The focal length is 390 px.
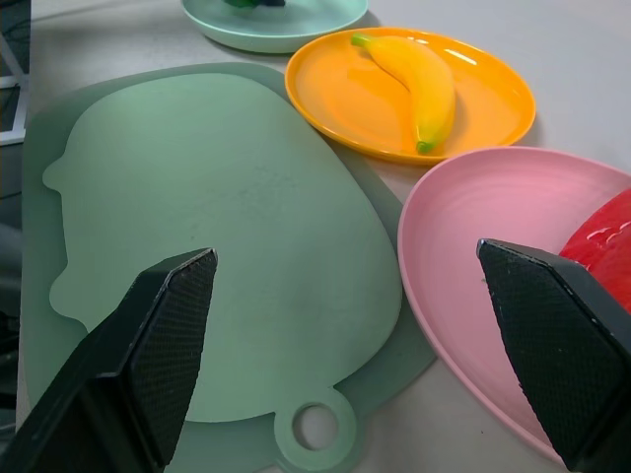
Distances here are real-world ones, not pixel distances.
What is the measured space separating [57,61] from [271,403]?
367mm

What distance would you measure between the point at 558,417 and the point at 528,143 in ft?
0.896

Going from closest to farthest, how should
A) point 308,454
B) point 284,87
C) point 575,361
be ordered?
1. point 575,361
2. point 308,454
3. point 284,87

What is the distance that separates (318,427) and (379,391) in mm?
31

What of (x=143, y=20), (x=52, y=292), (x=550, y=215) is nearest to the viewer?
(x=52, y=292)

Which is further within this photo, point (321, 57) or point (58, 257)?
point (321, 57)

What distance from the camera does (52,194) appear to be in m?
0.241

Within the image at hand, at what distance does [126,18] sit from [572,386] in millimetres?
496

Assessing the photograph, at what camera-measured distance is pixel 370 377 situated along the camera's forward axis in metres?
0.177

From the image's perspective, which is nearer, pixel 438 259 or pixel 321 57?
pixel 438 259

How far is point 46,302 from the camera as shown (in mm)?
195

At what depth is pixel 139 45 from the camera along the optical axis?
37.4 centimetres

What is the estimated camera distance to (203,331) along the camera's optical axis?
92 millimetres

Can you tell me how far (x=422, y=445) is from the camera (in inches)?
6.30

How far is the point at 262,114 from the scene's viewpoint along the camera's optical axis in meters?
0.300

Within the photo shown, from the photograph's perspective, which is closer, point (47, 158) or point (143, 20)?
point (47, 158)

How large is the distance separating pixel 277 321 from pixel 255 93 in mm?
205

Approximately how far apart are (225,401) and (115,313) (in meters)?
0.116

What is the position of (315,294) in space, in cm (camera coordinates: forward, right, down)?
(20.3, 0.3, 3.0)

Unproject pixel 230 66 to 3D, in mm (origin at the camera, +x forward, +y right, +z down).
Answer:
(351, -73, -153)

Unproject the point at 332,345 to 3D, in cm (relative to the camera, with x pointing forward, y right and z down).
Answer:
(18.5, 1.1, 5.2)

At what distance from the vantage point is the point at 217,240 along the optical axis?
0.224 meters

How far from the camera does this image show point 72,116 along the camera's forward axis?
296 mm
